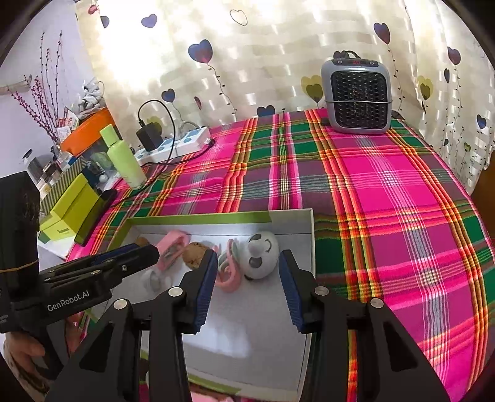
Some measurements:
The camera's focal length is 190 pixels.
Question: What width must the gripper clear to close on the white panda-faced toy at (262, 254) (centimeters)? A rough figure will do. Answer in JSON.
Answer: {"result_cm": 4}

